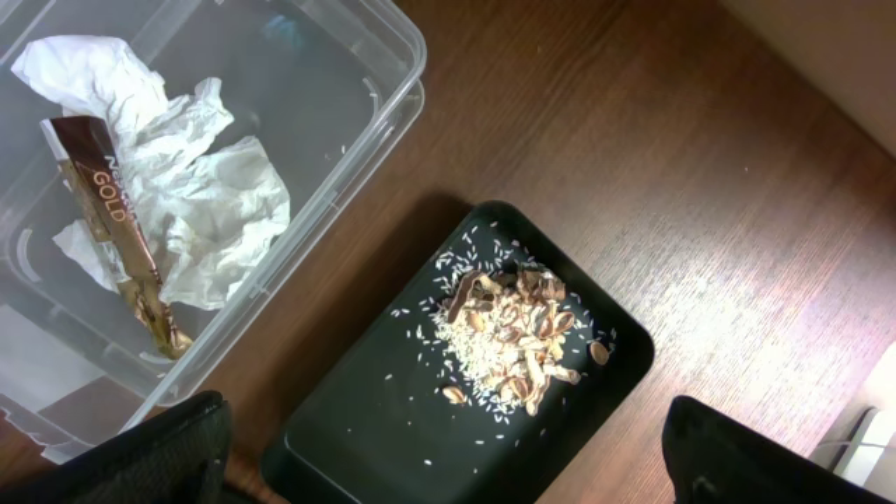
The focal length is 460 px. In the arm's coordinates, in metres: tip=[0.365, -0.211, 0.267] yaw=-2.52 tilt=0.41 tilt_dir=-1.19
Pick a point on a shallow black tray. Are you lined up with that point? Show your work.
Shallow black tray: at (353, 447)
Where the gripper would land: (411, 284)
Offset right in the picture ~ -0.047 m
Offset up in the picture ~ -0.134 m
Picture right, in the arm's axes = (cos(yaw), sin(yaw)) = (cos(-2.52), sin(-2.52)) = (-0.813, -0.582)
Picture up, in the arm's axes = (-sin(yaw), cos(yaw)) = (0.582, -0.813)
Move = offset right * picture right + offset up * picture up = -0.047 * (-0.813, -0.582) + (-0.134) * (0.582, -0.813) = (-0.040, 0.136) m
New position = tip + move = (0.365, -0.211) + (-0.040, 0.136) = (0.325, -0.075) m
Distance to move = sqrt((-0.040)**2 + 0.136**2) = 0.142 m
Lined up (within 0.02 m)? 0.142 >= 0.02, so no
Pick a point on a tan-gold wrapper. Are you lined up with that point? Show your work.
Tan-gold wrapper: at (79, 139)
Where the gripper would land: (411, 284)
Offset right in the picture ~ -0.207 m
Offset up in the picture ~ 0.096 m
Picture right, in the arm's axes = (cos(yaw), sin(yaw)) = (cos(-2.52), sin(-2.52)) = (-0.813, -0.582)
Picture up, in the arm's axes = (-sin(yaw), cos(yaw)) = (0.582, -0.813)
Move = offset right * picture right + offset up * picture up = -0.207 * (-0.813, -0.582) + 0.096 * (0.582, -0.813) = (0.224, 0.042) m
New position = tip + move = (0.365, -0.211) + (0.224, 0.042) = (0.589, -0.169) m
Distance to move = sqrt(0.224**2 + 0.042**2) = 0.228 m
Lined up (within 0.02 m)? 0.228 >= 0.02, so no
